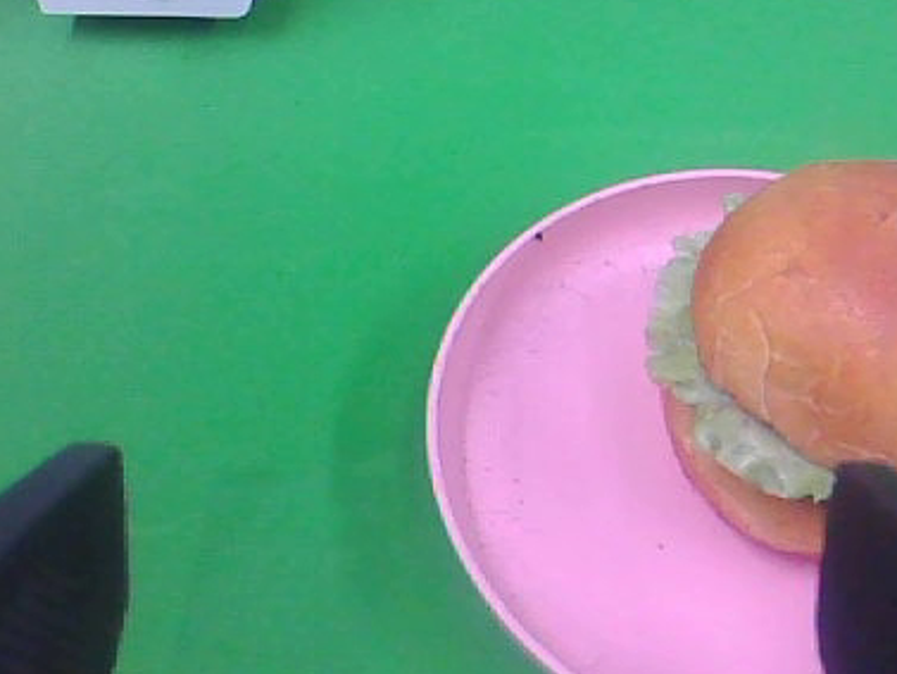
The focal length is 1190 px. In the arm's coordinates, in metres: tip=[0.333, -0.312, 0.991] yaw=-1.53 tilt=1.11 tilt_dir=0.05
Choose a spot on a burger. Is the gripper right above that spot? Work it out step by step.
Burger: pixel (867, 353)
Going straight down, the gripper lands: below the image
Error right in the image ≈ 0.093 m
Error up in the image ≈ 0.129 m
Image right, in the arm's axes = (cos(yaw), sin(yaw)) = (cos(-1.53), sin(-1.53)) = (0.041, -0.999)
Image up, in the arm's axes = (-sin(yaw), cos(yaw)) = (0.999, 0.041)
Move = error right × image right + error up × image up = 0.093 × (0.041, -0.999) + 0.129 × (0.999, 0.041) = (0.133, -0.088) m
Goal = tip + move = (0.333, -0.312) + (0.133, -0.088) = (0.466, -0.400) m
Distance to move = √(0.133² + (-0.088)²) = 0.159 m
Lined up (within 0.02 m)? 0.159 ≥ 0.02, so no
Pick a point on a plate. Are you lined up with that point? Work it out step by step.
Plate: pixel (557, 487)
Going straight down, the gripper lands: below the image
Error right in the image ≈ 0.020 m
Error up in the image ≈ 0.141 m
Image right, in the arm's axes = (cos(yaw), sin(yaw)) = (cos(-1.53), sin(-1.53)) = (0.041, -0.999)
Image up, in the arm's axes = (-sin(yaw), cos(yaw)) = (0.999, 0.041)
Move = error right × image right + error up × image up = 0.020 × (0.041, -0.999) + 0.141 × (0.999, 0.041) = (0.142, -0.014) m
Goal = tip + move = (0.333, -0.312) + (0.142, -0.014) = (0.475, -0.326) m
Distance to move = √(0.142² + (-0.014)²) = 0.143 m
Lined up (within 0.02 m)? 0.143 ≥ 0.02, so no
